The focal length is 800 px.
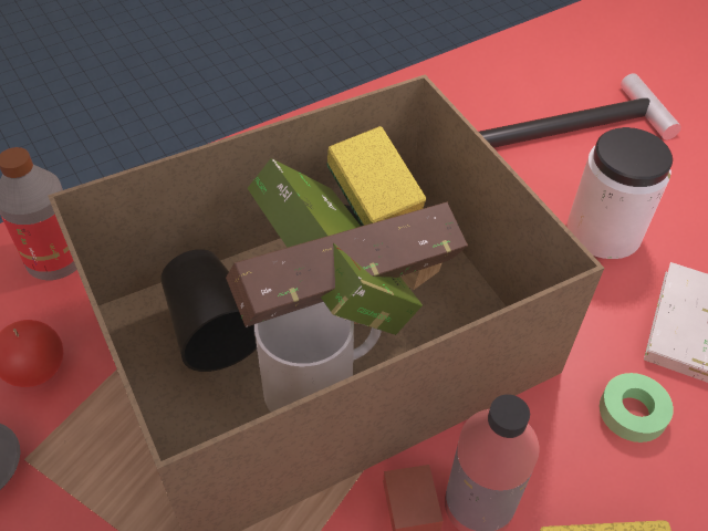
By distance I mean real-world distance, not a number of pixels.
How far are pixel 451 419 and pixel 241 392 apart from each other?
20.8 cm

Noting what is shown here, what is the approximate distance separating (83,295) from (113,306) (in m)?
0.041

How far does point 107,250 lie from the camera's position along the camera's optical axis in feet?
2.649

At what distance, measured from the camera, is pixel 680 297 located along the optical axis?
0.861 m

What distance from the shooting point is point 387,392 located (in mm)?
653

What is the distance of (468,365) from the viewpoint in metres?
0.692

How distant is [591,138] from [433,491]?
1.822ft

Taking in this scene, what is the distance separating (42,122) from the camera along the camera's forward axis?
2.140 metres

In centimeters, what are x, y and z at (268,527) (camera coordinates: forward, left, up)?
(71.0, 7.6, -23.2)

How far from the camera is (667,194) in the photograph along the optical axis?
3.233 ft

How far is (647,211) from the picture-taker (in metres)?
0.855

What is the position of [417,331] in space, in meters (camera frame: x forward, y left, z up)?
(0.843, -0.067, -0.070)

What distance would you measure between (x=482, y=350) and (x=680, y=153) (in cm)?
51.9

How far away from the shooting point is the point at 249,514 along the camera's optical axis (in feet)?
2.272

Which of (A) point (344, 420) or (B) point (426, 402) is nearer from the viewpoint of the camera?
(A) point (344, 420)

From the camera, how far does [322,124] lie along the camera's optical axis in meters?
0.826

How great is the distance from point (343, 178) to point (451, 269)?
18.6 cm

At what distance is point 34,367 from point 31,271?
0.513ft

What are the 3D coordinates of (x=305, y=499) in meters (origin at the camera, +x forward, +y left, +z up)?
(0.727, 0.044, -0.213)
